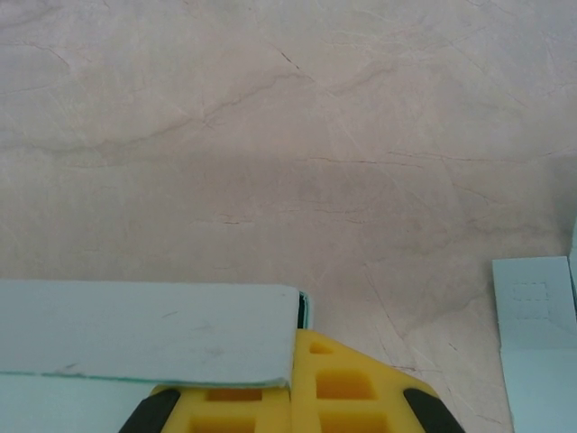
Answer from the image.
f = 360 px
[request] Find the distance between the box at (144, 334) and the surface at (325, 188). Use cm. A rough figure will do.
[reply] Around 14 centimeters, point to point.
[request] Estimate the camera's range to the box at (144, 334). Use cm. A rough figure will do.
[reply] Estimated at 9 centimeters.
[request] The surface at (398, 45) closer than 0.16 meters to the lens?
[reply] no
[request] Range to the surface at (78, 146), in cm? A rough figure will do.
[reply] 24 centimeters, roughly.
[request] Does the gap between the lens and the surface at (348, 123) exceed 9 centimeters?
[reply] yes
